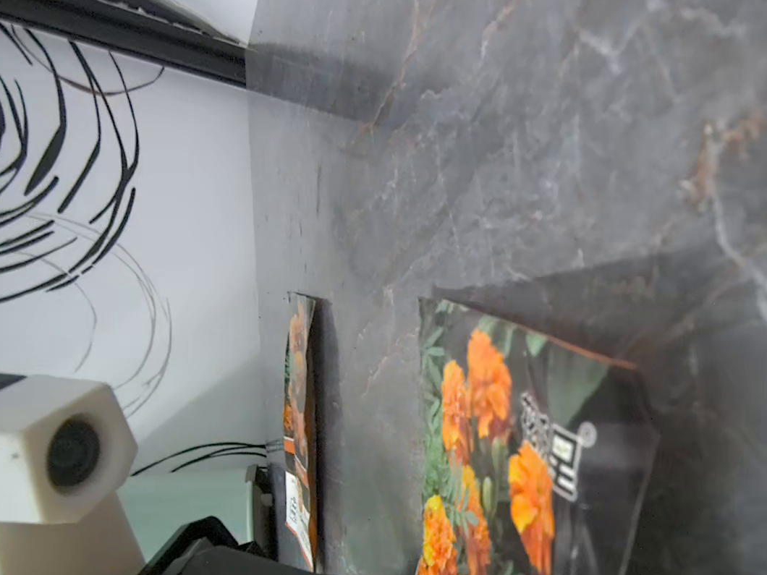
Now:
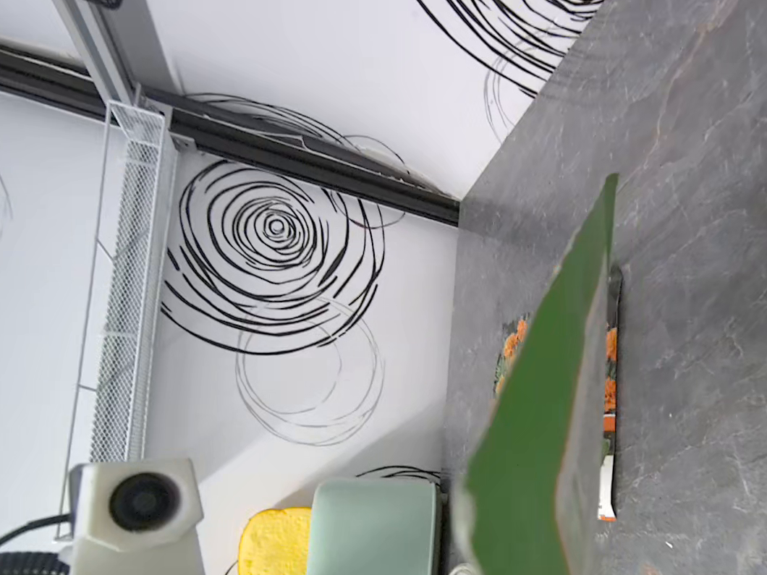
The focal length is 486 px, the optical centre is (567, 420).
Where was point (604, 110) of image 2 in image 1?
out of view
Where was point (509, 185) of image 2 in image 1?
[277, 46]
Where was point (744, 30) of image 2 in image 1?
out of view
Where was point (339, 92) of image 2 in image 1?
out of view
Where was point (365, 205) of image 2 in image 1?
[87, 53]
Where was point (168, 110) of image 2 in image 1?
out of view
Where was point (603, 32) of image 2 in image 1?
out of view
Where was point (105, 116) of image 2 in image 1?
out of view
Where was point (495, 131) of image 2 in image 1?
out of view
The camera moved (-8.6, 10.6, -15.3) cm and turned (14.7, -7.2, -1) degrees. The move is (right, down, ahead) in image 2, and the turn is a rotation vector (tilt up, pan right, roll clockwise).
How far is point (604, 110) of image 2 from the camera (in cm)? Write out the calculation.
Match in image 1: out of view, so can't triangulate
Depth ≈ 39.9 cm
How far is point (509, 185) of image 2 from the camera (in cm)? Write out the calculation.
Match in image 1: (277, 46)
Lens distortion: small, but non-square pixels can throw off triangulation
Depth ≈ 57.6 cm
